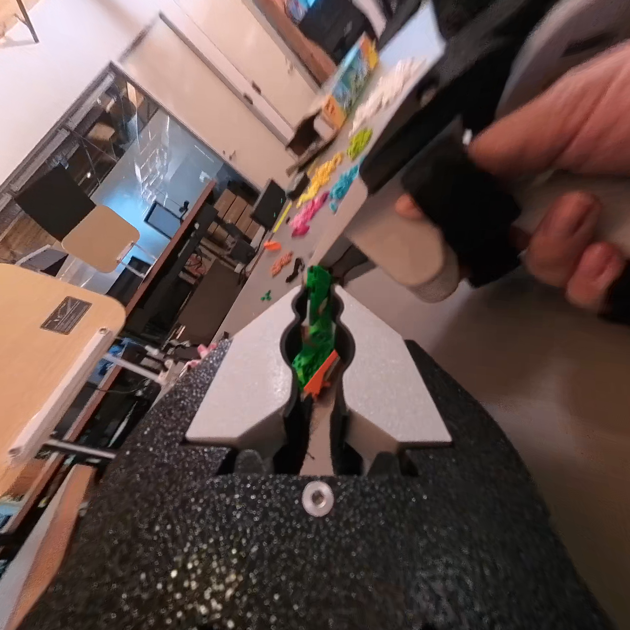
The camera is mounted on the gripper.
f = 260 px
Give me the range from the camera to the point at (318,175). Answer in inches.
approximately 21.7 inches
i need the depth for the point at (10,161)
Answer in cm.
approximately 270.1 centimeters
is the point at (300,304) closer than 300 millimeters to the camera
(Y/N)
Y
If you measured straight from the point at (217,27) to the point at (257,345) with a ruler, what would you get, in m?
approximately 5.498 meters
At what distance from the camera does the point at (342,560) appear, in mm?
approximately 42 millimeters
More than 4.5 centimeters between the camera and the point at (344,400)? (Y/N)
Y
